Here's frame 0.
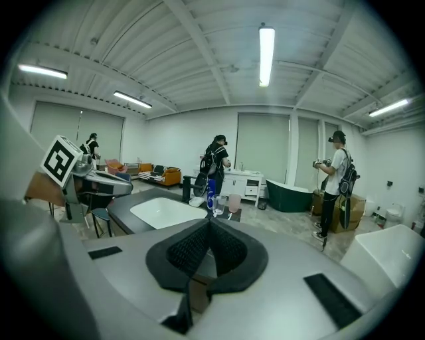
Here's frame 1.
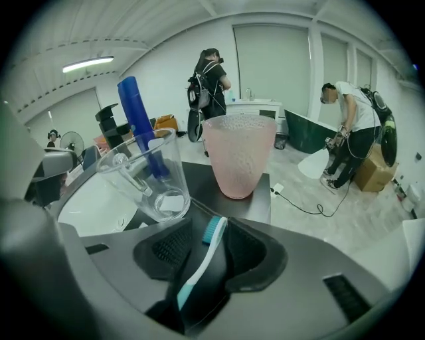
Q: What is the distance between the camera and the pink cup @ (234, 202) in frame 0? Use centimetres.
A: 58 cm
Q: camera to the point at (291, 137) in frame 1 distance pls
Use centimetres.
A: 158 cm
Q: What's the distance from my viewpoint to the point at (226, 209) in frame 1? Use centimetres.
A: 13 cm
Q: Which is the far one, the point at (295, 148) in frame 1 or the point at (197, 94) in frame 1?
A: the point at (295, 148) in frame 1
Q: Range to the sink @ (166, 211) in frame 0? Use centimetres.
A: 62 cm
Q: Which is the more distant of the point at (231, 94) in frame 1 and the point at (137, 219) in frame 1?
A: the point at (231, 94) in frame 1
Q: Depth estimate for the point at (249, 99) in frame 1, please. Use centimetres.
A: 172 cm
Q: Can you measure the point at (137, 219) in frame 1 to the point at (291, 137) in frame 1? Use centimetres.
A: 230 cm
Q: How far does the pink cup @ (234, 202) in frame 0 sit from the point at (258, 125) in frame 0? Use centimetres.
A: 290 cm
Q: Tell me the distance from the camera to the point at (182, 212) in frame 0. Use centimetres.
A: 59 cm
